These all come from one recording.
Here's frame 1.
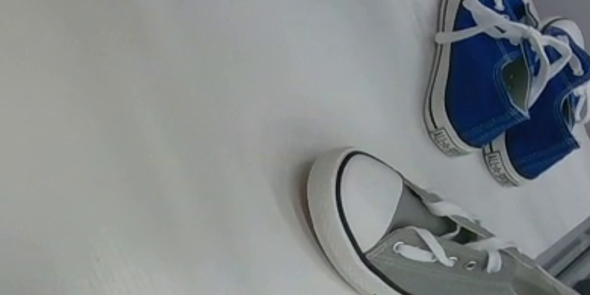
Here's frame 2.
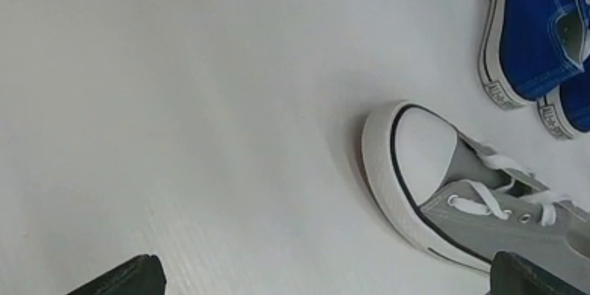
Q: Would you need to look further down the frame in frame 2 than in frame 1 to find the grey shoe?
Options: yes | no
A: no
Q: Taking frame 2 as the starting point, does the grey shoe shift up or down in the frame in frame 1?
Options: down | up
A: down
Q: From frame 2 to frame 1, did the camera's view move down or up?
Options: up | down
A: up
